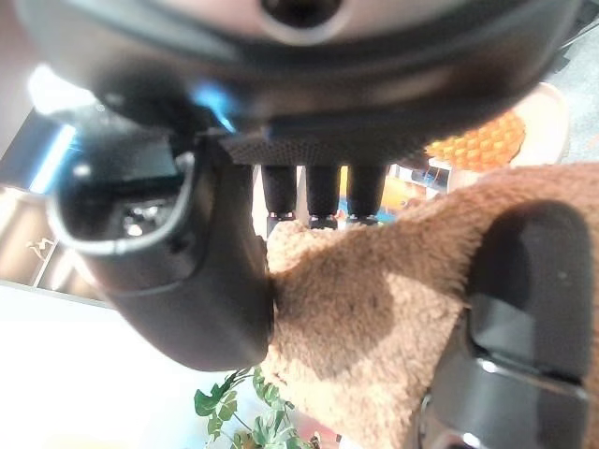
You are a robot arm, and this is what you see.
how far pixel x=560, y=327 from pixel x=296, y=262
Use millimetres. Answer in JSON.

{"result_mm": 64}

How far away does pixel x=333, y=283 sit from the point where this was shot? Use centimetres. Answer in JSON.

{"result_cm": 8.6}

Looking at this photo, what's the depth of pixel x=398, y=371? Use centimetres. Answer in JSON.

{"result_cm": 7.5}

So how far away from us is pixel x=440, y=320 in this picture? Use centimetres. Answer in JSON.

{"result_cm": 7.0}

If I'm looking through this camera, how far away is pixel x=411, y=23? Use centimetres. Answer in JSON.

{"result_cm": 3.7}

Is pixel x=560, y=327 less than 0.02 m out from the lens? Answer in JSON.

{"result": false}

